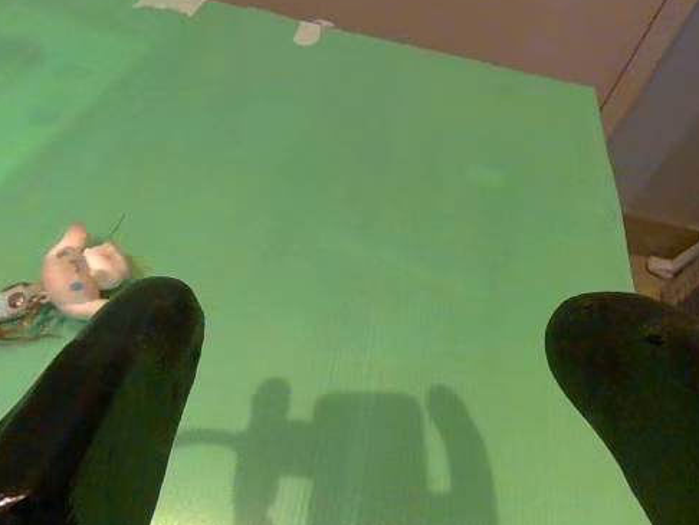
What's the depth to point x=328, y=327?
about 0.287 m
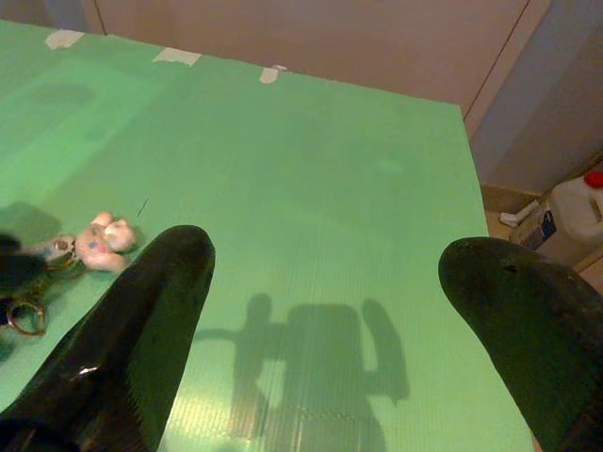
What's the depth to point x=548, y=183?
about 1.004 m
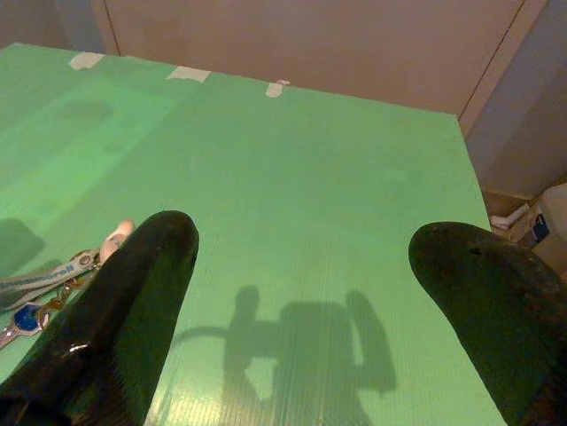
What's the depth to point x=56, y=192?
about 0.312 m
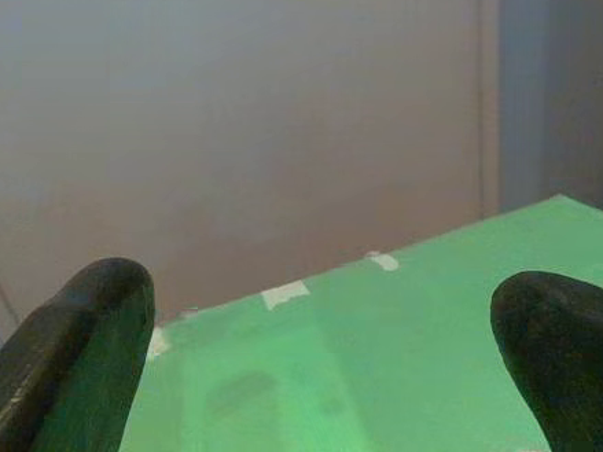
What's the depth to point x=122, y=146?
about 0.862 m
